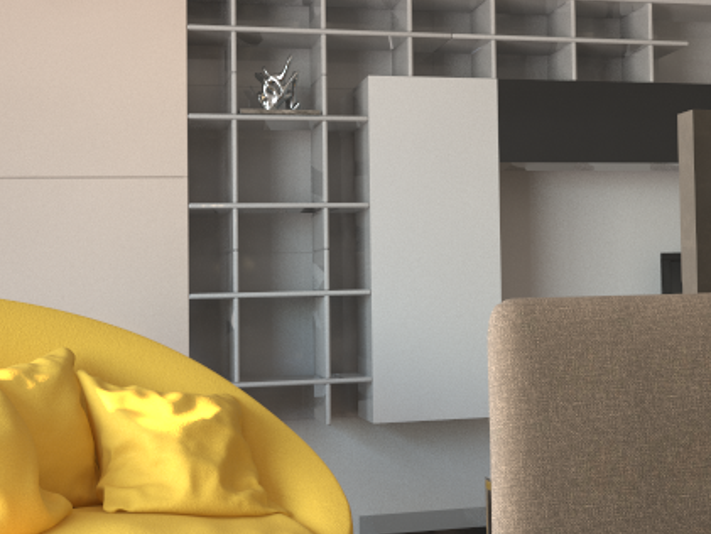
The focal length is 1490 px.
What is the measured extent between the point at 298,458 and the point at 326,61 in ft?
7.20

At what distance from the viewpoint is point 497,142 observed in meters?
5.64

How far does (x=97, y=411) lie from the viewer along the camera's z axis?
156 inches

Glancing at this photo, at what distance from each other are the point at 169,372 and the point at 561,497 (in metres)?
3.01

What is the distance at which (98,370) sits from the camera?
4.26m

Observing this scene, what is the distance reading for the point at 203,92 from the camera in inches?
230

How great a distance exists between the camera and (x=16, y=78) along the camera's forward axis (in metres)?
5.40

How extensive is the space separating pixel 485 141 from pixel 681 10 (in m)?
1.05

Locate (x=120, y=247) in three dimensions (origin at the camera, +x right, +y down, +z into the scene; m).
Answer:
(-0.80, -0.07, 5.43)

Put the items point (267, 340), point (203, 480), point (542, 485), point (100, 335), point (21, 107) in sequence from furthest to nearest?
point (267, 340) > point (21, 107) > point (100, 335) > point (203, 480) > point (542, 485)

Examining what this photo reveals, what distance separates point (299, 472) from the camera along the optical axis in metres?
4.12

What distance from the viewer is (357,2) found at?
582 centimetres

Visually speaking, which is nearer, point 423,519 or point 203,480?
point 203,480

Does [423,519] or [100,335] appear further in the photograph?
[423,519]

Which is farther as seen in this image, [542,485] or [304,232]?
[304,232]

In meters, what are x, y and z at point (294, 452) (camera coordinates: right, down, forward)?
(-0.16, 0.50, 4.19)

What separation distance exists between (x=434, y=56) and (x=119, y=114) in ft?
4.21

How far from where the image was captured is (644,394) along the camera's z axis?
143 cm

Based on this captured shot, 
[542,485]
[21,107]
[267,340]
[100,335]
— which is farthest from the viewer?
[267,340]

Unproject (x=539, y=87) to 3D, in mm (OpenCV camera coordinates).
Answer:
(700, -690, 5669)

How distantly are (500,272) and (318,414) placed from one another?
868 millimetres

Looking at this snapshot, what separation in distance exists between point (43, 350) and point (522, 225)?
7.83ft

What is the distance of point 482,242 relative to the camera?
5.62 metres
